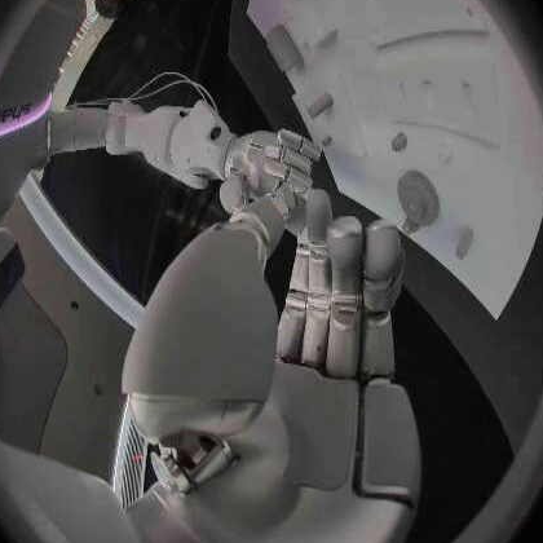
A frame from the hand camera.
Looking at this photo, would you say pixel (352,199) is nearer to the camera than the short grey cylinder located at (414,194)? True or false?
False
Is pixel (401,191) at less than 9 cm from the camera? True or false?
False
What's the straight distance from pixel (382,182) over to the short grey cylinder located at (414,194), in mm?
83
